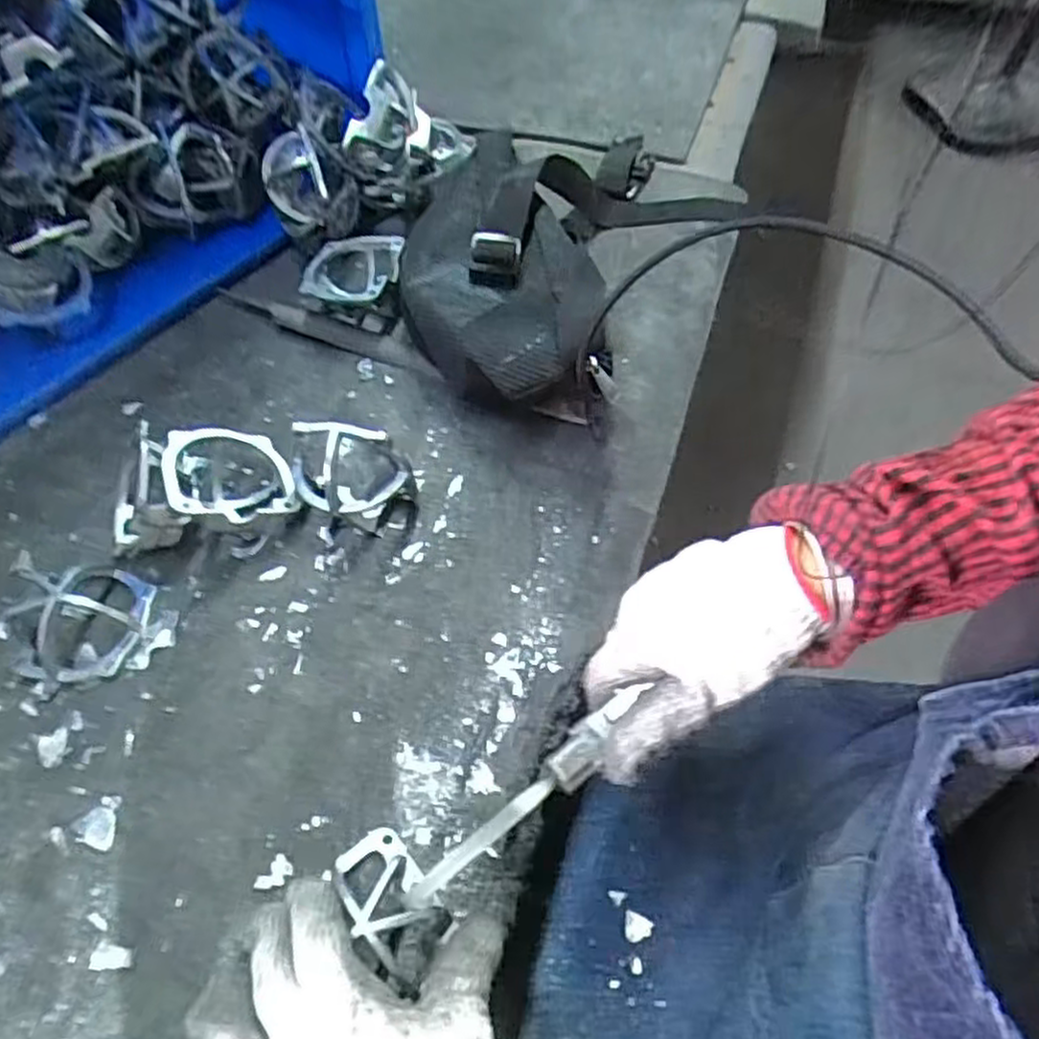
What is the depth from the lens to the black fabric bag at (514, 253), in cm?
61.7
